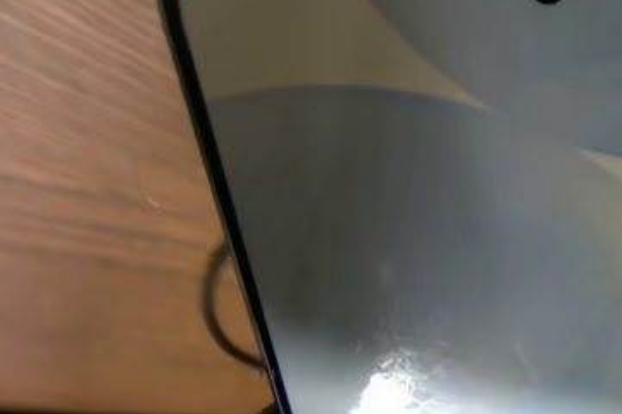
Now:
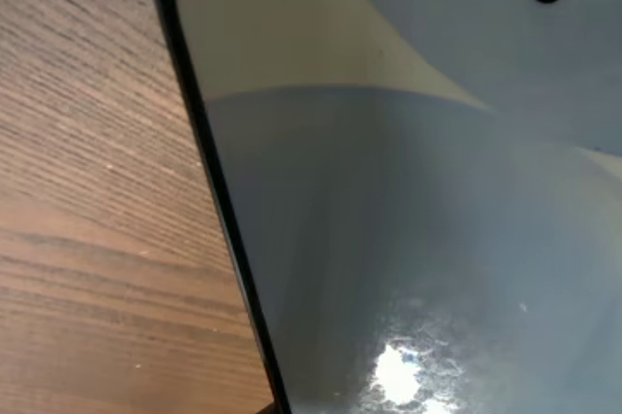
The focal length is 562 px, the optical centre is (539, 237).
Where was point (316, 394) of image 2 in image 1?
moved
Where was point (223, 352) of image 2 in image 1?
[143, 281]
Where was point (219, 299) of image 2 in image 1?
[132, 224]
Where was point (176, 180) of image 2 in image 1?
[64, 92]
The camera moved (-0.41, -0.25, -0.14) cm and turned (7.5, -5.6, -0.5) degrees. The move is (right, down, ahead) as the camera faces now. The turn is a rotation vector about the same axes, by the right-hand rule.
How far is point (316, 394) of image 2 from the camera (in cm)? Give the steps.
Match in image 1: it moved, so can't triangulate
Depth ≈ 8.0 cm
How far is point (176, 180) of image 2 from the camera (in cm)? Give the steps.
Match in image 1: (64, 92)
Lens distortion: too large to triangulate
Depth ≈ 18.0 cm
